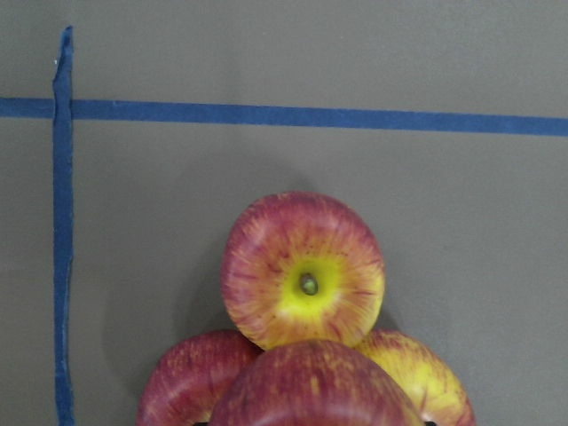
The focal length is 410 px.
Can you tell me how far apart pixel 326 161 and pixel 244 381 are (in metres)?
0.116

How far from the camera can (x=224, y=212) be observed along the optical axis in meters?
0.212

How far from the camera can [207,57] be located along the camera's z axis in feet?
0.677

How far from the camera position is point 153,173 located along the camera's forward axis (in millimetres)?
209

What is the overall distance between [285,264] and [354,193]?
0.073 meters

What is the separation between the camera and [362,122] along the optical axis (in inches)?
8.38

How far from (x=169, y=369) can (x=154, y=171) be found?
0.095 m

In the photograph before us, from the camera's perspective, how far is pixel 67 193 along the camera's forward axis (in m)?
0.205

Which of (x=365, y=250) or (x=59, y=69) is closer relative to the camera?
(x=365, y=250)

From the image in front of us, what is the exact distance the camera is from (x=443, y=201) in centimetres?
21.9

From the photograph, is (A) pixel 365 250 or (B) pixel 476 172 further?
(B) pixel 476 172

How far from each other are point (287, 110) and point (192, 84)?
0.161 ft

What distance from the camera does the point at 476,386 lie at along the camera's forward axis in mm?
227

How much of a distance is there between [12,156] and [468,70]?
9.30 inches

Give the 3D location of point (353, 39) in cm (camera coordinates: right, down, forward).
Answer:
(3.5, -9.0, 21.1)

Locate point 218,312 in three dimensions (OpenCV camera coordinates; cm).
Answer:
(-3.4, 5.1, 21.5)

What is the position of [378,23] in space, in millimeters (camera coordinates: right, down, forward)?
(48, -98, 211)

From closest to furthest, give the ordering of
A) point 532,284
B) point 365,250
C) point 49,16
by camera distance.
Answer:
point 365,250
point 49,16
point 532,284

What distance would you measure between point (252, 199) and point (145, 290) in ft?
0.238

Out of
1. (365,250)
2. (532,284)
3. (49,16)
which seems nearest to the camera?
(365,250)

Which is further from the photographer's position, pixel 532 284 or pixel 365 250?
pixel 532 284

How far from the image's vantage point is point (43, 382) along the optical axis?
0.211 meters

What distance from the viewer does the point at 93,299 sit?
0.692 feet
